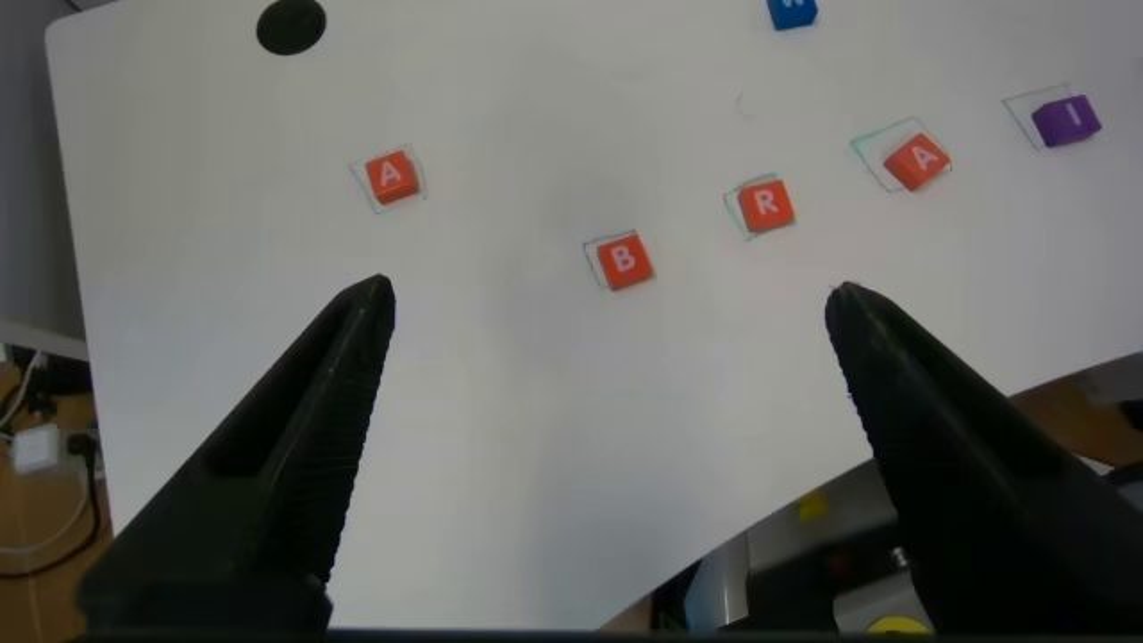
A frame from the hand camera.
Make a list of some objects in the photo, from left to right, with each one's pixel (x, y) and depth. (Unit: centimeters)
1. white power adapter: [36, 449], 96.2 cm
2. red letter cube: [392, 177], 41.8 cm
3. red letter cube: [624, 261], 39.4 cm
4. red letter cube: [767, 206], 40.2 cm
5. red letter cube: [920, 159], 40.5 cm
6. purple letter cube: [1067, 120], 41.1 cm

